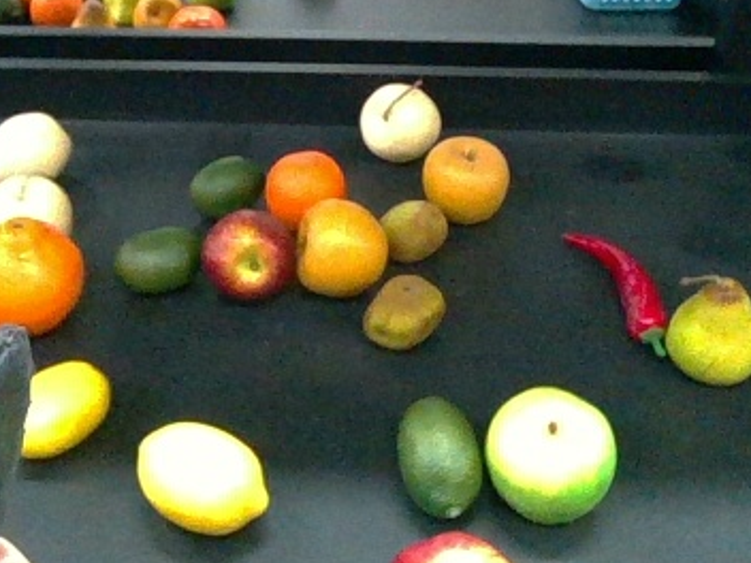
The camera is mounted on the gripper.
Q: Versus the red chili, is the lemon further right or further left in the image?
A: left
Q: On screen, must the lemon move down or up to reach the red chili?
A: up
Q: Is the green apple too broad to fit between fingers with a 34 millimetres opening? Return a boolean.
A: true
Q: Looking at the gripper camera image, is the lemon wider than 200 millimetres? Return a boolean.
A: false
Q: To reach the smaller yellow fruit at (65, 408), which way would the red chili need to slide across the image, right or left?
A: left
Q: Estimate the width of the avocado: is it below 27 millimetres? Return a boolean.
A: false
Q: Along the horizontal axis of the image, is the avocado left or right of the red chili?
A: left
Q: I need the green apple at the smaller yellow fruit at (65, 408). Do I move it left or right in the picture?
A: left
